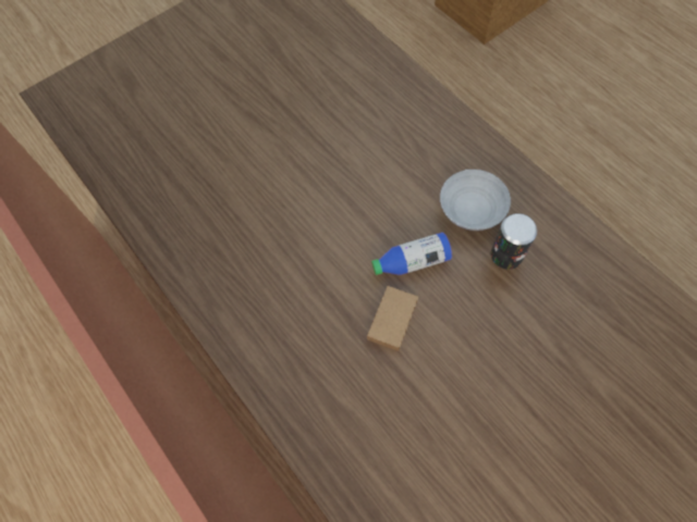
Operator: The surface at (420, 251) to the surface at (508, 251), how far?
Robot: About 166 mm.
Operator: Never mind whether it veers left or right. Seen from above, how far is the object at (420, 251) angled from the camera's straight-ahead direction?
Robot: About 78°.
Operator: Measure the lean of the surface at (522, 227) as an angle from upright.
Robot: About 90°.
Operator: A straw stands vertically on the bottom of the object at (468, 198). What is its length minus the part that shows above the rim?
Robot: About 40 mm.
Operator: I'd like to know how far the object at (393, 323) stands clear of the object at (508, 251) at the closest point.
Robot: About 177 mm.
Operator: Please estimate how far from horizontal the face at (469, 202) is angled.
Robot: About 0°.
